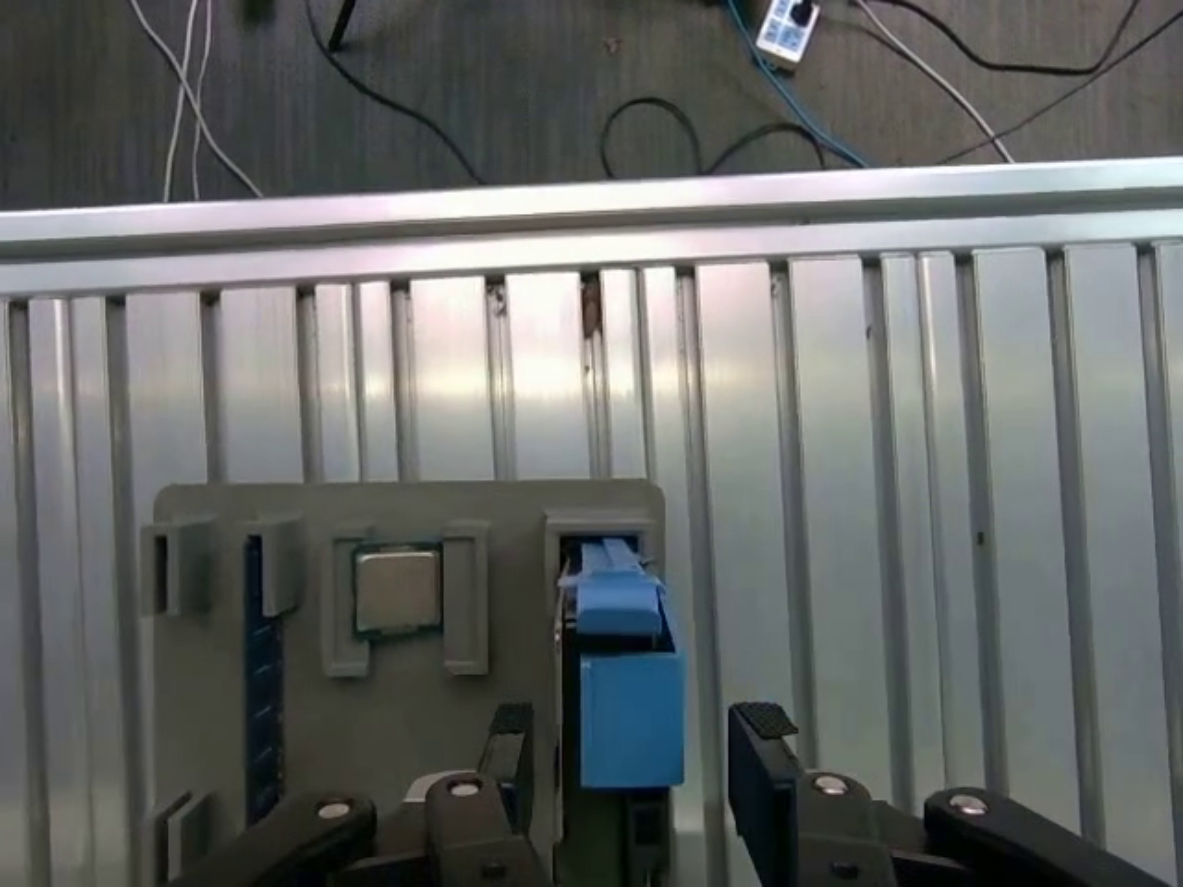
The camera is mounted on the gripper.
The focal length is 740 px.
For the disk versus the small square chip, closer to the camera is the disk.
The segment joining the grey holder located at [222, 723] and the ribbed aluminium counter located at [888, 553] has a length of 11 inches.
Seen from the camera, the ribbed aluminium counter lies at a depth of 12 inches.
